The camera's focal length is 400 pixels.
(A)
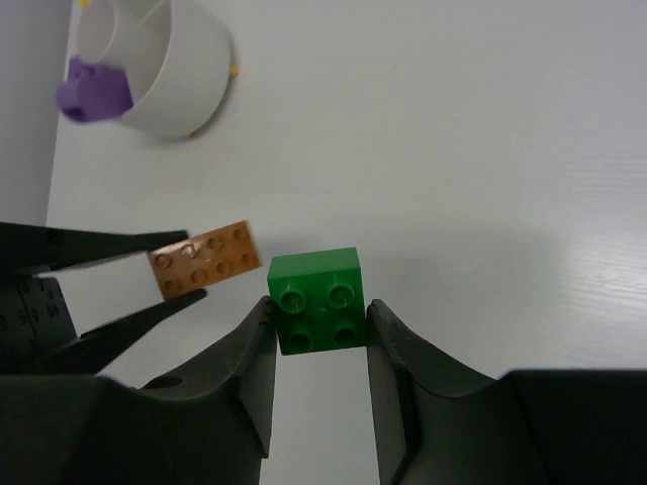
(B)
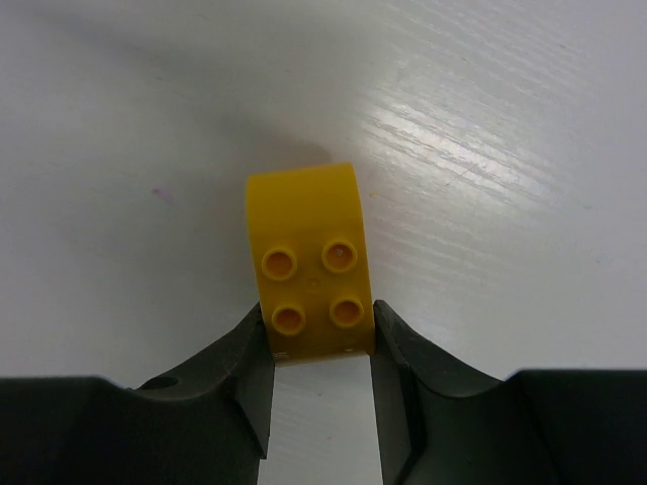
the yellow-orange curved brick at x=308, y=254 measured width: 0.03 m
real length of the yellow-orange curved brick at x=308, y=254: 0.06 m
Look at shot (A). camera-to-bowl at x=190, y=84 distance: 0.37 m
